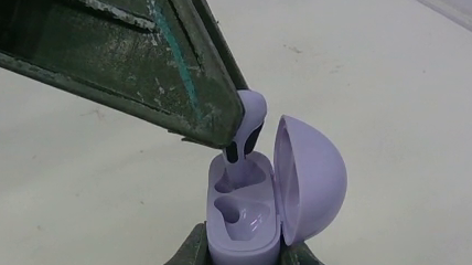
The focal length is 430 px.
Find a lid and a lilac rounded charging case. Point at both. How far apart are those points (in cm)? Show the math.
Lid: at (310, 166), depth ≈ 11.4 cm
Lilac rounded charging case: at (290, 201), depth ≈ 11.7 cm
Gap in the image plane ≈ 1.1 cm
Depth gap = 11.7 - 11.4 = 0.3 cm
Straight-line distance = sqrt(gap in the image plane^2 + depth gap^2) = sqrt(1.1^2 + 0.3^2) = 1.1 cm
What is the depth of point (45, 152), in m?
0.438
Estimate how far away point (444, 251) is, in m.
0.376
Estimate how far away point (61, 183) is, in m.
0.411
